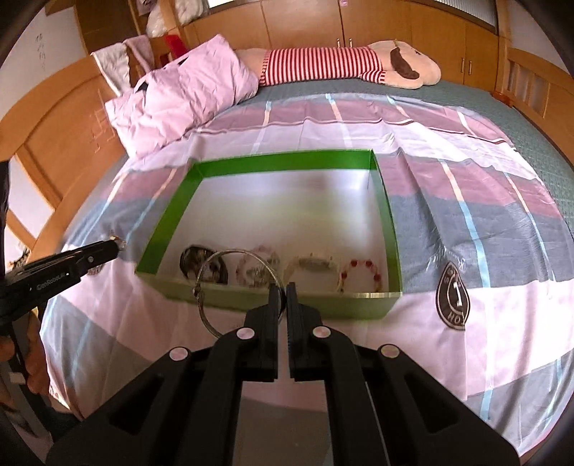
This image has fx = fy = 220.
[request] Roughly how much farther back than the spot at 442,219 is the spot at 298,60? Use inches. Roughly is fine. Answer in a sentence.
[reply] Taking the spot at 442,219 as the reference, the spot at 298,60 is farther away by 18 inches.
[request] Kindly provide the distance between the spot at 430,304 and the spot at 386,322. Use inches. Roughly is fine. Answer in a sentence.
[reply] A string stretched from the spot at 430,304 to the spot at 386,322 would measure 2 inches.
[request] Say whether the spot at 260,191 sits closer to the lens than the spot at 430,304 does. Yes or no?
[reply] no
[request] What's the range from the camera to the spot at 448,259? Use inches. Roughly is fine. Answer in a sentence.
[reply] The camera sees the spot at 448,259 at a depth of 8 inches.
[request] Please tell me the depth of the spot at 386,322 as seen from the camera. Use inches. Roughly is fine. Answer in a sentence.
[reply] Measured from the camera, the spot at 386,322 is 8 inches away.
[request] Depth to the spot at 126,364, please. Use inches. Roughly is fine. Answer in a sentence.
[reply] The picture puts the spot at 126,364 at a depth of 8 inches.
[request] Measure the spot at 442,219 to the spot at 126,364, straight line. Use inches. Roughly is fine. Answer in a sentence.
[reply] The real-world distance between the spot at 442,219 and the spot at 126,364 is approximately 19 inches.
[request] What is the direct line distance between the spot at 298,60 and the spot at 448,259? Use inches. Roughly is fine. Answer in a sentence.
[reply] The Euclidean distance from the spot at 298,60 to the spot at 448,259 measures 37 inches.
